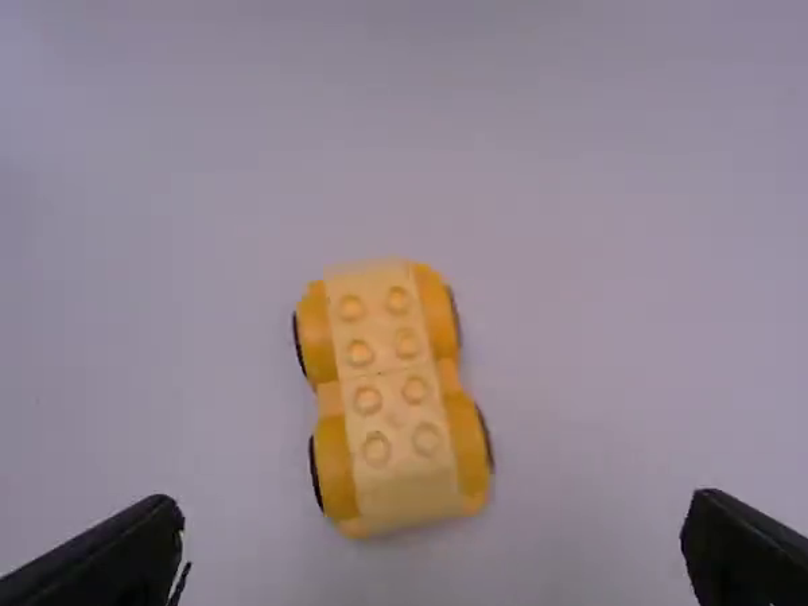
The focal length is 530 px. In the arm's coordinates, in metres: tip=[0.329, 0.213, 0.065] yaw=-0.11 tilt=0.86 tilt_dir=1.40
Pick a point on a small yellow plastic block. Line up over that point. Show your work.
Small yellow plastic block: pixel (401, 451)
Going straight down, the gripper lands at: (420, 539)
Error right in the image ≈ -0.007 m
Error up in the image ≈ 0.024 m
Image right, in the arm's axes = (cos(yaw), sin(yaw)) = (cos(-0.11), sin(-0.11)) = (0.994, -0.110)
Image up, in the arm's axes = (-sin(yaw), cos(yaw)) = (0.110, 0.994)
Move = error right · image right + error up · image up = -0.007 · (0.994, -0.110) + 0.024 · (0.110, 0.994) = (-0.004, 0.025) m
New position = tip + move = (0.329, 0.213) + (-0.004, 0.025) = (0.325, 0.238) m
Distance to move = √((-0.004)² + 0.025²) = 0.025 m
Lined up to begin with (within 0.02 m)? 0.025 ≥ 0.02, so no
